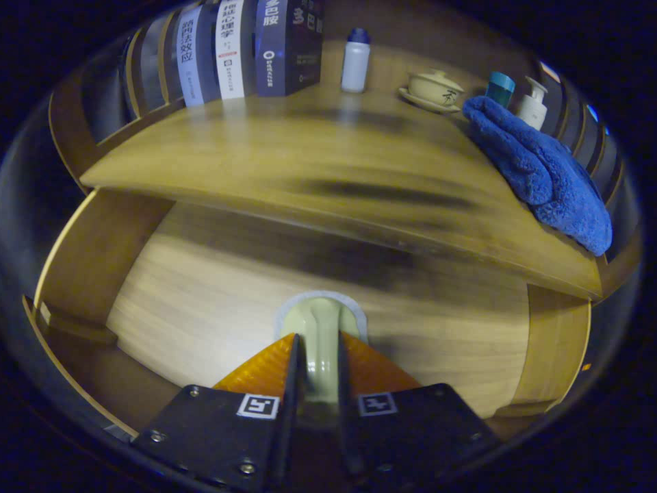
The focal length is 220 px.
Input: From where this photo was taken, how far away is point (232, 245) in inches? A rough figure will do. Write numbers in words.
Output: Eight inches
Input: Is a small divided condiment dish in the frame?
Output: No
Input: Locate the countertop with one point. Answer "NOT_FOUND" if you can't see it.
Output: (315, 170)
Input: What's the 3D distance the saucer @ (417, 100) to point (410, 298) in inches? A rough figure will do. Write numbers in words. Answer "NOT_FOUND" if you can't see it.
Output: Eleven inches
